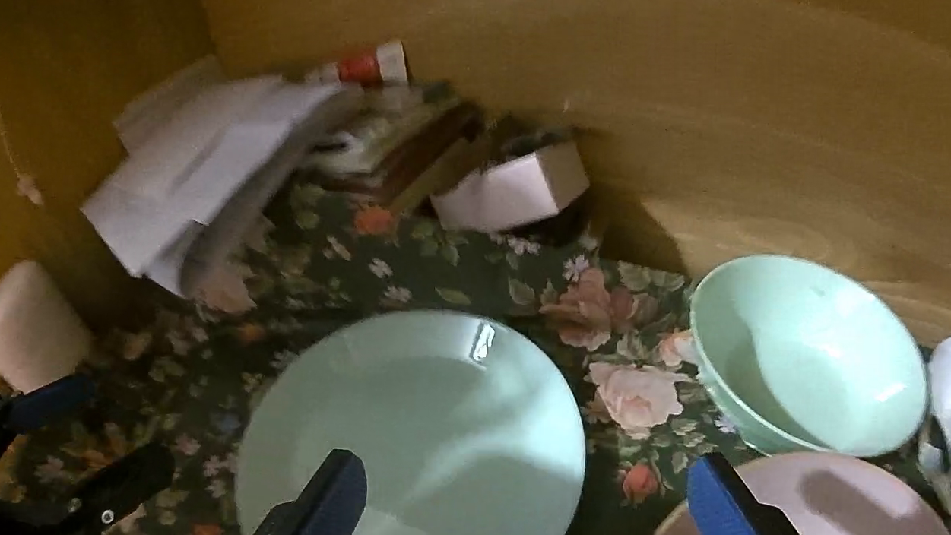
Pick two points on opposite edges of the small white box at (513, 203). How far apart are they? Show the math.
True span ≈ 3.6 cm
Edges: (500, 163), (522, 227)
Span in the image = √((522 - 500)² + (227 - 163)²) = 68 px
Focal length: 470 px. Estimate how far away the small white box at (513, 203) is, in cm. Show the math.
Depth = focal length × true span / span in the image = 470 × 3.6 / 68 = 24.9 cm
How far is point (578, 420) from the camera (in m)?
0.22
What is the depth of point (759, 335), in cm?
27.0
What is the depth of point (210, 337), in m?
0.30
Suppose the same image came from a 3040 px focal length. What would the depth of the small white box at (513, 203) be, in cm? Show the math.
Depth = focal length × true span / span in the image = 3040 × 3.6 / 68 = 160.9 cm
